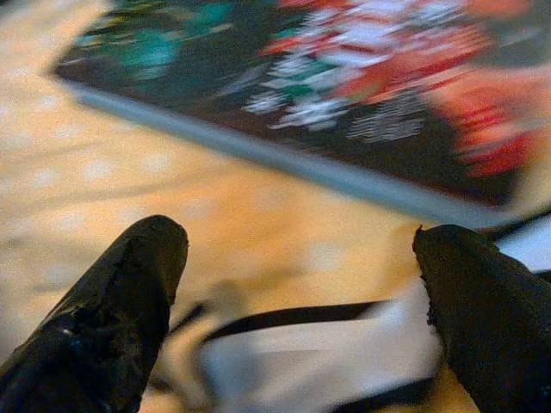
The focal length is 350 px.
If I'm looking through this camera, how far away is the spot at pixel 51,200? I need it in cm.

16.1 cm

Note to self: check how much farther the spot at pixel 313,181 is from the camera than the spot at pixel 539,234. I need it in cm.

3.6 cm

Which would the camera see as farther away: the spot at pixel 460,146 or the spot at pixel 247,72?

the spot at pixel 247,72

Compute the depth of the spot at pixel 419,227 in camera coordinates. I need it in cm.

11.4 cm

